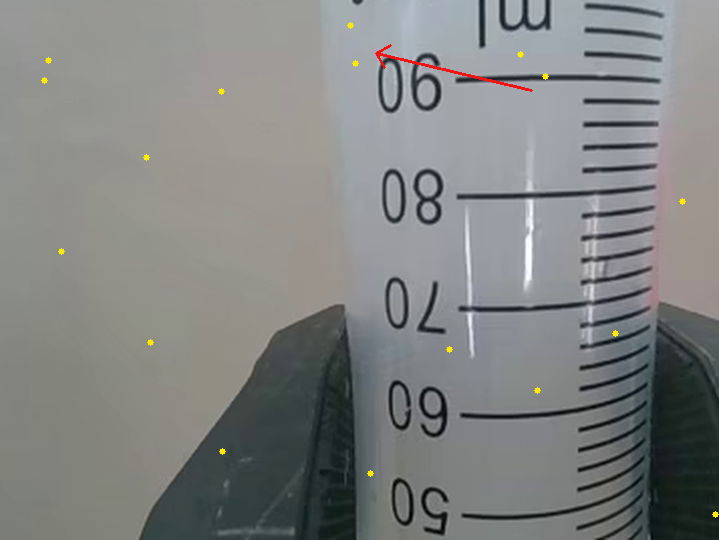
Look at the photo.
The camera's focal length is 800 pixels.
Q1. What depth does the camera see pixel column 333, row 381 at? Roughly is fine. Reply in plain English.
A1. The picture puts pixel column 333, row 381 at a depth of 3 inches.

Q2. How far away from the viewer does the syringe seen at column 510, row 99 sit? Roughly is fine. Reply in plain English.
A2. The estimated depth of the syringe seen at column 510, row 99 from the camera is 3 inches.

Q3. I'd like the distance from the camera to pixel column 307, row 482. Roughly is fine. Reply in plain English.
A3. Pixel column 307, row 482 lies at roughly 3 inches from the camera.

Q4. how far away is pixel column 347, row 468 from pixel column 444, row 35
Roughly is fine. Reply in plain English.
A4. The direct distance between pixel column 444, row 35 and pixel column 347, row 468 works out to 2 inches.

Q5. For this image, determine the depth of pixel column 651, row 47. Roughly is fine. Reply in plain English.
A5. Looking through the camera, pixel column 651, row 47 is about 3 inches away.

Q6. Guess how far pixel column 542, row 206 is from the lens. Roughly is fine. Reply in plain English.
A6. In camera coordinates, pixel column 542, row 206 has a depth of 3 inches.

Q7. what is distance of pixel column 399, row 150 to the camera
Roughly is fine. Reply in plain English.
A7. The depth of pixel column 399, row 150 is 3 inches.

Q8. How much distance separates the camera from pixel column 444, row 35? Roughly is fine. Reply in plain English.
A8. The range from the camera to pixel column 444, row 35 is 3 inches.

